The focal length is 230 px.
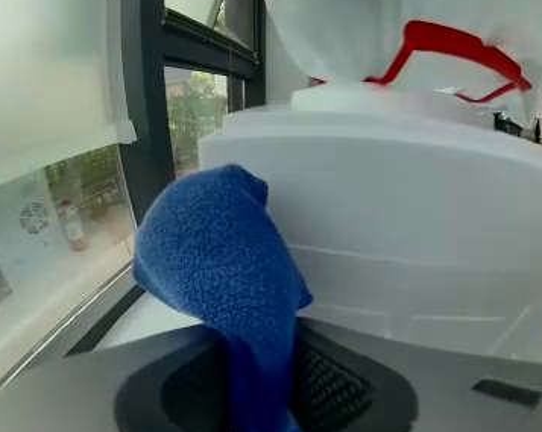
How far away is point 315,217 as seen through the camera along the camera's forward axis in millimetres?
103

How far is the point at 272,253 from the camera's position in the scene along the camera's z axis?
0.088 metres

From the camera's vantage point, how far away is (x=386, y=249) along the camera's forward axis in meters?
0.102

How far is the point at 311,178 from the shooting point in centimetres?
9.5

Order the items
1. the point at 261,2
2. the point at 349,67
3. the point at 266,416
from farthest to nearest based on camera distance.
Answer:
the point at 261,2, the point at 349,67, the point at 266,416

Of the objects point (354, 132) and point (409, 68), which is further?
point (409, 68)

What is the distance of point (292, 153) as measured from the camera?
0.304ft

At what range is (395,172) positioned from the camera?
3.38 inches

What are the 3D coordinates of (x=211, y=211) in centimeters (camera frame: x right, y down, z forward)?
(-2.3, -0.2, 8.6)

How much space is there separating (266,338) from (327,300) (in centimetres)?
5.9

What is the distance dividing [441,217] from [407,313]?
6.2cm

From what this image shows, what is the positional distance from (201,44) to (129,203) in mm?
587

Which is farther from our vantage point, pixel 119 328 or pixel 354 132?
pixel 119 328

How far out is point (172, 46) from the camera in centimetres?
52.5

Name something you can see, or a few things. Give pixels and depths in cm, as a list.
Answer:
- cloth [223,273]: 8.0 cm
- dispenser [428,244]: 9.6 cm

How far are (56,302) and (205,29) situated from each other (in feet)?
3.129

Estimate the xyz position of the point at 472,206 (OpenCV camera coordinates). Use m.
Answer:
(0.089, -0.003, 0.083)

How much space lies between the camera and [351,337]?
7.7cm
